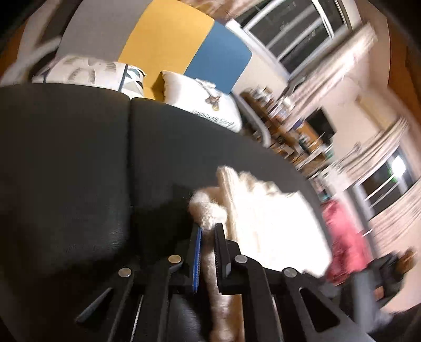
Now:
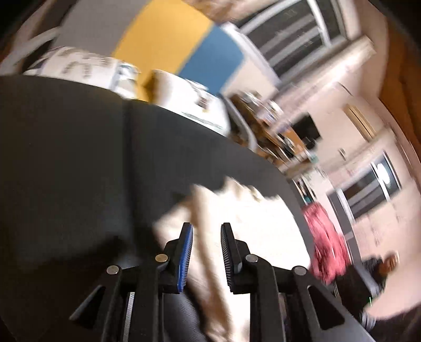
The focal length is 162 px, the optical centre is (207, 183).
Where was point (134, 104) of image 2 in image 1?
[140, 103]
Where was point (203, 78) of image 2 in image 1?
[211, 76]
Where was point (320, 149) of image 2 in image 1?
[335, 143]
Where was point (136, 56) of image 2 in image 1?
[142, 59]
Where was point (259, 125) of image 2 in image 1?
[272, 122]
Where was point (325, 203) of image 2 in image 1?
[343, 199]
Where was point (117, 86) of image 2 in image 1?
[124, 88]
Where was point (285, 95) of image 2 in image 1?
[295, 89]
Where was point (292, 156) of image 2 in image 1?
[307, 152]
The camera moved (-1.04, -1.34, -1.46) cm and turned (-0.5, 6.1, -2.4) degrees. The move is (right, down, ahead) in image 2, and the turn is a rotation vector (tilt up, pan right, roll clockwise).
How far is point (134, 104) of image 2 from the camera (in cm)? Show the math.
Match in image 1: (140, 103)
Lens distortion: too large to triangulate
Depth by eye ≈ 30.0 cm
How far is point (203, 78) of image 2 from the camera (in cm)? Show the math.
Match in image 1: (211, 76)
Lens distortion: too large to triangulate
Depth by eye ≈ 87.0 cm
